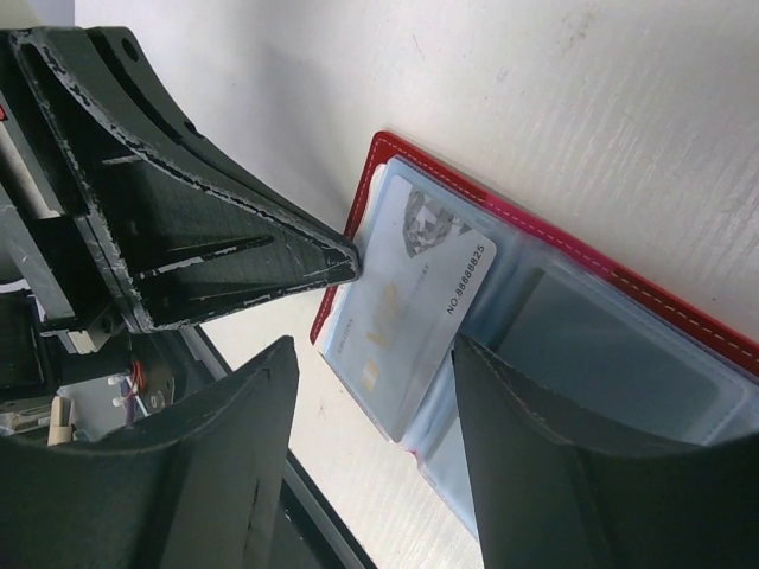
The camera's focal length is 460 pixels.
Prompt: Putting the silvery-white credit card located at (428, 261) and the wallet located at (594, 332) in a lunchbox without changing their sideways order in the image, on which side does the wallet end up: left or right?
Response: right

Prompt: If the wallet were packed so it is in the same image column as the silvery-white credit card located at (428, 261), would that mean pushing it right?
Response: no

